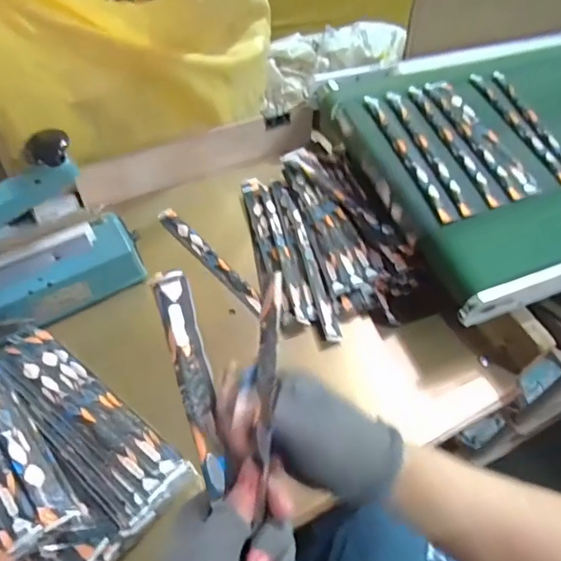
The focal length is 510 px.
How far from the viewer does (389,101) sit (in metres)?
0.709

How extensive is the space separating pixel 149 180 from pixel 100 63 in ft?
0.577

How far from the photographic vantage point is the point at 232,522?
0.926 ft

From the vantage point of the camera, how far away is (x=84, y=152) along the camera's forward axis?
0.683 meters

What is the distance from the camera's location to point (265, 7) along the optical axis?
0.805m

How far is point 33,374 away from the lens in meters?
0.539

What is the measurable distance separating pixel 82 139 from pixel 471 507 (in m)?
0.613

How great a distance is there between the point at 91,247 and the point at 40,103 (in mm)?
189

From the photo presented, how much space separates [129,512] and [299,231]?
39.1 cm

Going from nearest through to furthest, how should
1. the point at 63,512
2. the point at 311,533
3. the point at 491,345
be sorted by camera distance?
the point at 63,512 → the point at 311,533 → the point at 491,345

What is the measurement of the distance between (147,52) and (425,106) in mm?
370

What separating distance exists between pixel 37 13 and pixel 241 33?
0.958 feet

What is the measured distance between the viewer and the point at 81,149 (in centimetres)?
67.9

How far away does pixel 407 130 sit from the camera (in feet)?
2.189

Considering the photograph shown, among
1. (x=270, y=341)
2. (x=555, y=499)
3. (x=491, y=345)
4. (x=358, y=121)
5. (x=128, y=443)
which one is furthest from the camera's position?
(x=358, y=121)

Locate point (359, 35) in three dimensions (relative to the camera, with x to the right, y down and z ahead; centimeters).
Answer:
(17.5, -54.0, 111.5)

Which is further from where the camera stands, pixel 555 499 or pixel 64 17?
pixel 64 17

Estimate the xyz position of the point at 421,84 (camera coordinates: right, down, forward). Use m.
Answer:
(0.207, -0.287, 0.736)

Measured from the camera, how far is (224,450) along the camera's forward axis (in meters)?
0.304

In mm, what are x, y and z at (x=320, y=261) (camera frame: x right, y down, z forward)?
(53, -24, 656)

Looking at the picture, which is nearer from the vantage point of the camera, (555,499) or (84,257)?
(555,499)

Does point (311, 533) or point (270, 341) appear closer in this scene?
point (270, 341)

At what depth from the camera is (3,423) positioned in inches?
18.49
